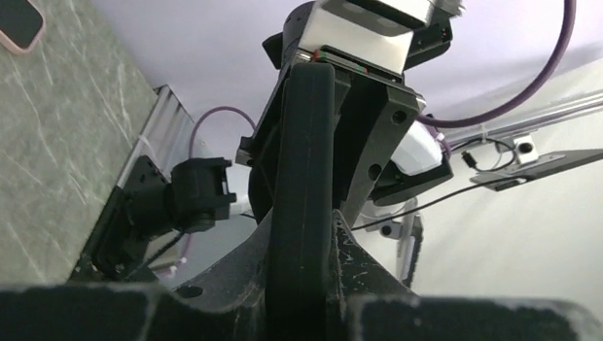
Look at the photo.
- So how far is point (x=582, y=114) from point (x=45, y=91)? In inches, please. Answer in a sentence.
- The distance of point (x=582, y=114) from point (x=45, y=91) is about 35 inches.
- How far away does point (x=582, y=114) sit from the point where this was shot? In inches, please. Answer in a sentence.
- From where the picture was taken, point (x=582, y=114) is about 31 inches away.
- What's the range from the camera to point (x=566, y=131)? In inches, please. Answer in a sentence.
- The distance from the camera to point (x=566, y=131) is 40 inches.
- So how far is point (x=81, y=80) from point (x=188, y=207)? In inches, please. Answer in a sentence.
- A straight line from point (x=81, y=80) to point (x=188, y=207) would be 9 inches long.
- what is distance of point (x=261, y=134) to the camera
In inches, please. Answer in a sentence.
- The distance between the lens and point (x=261, y=134) is 10 inches.
- How far back from the lens is point (x=81, y=80)? In inches, please. Answer in a sentence.
- Seen from the camera, point (x=81, y=80) lies at a depth of 23 inches.
- how far point (x=261, y=134) from point (x=566, y=131)
In inches, please. Answer in a sentence.
- The real-world distance between point (x=261, y=134) and point (x=566, y=131) is approximately 40 inches.
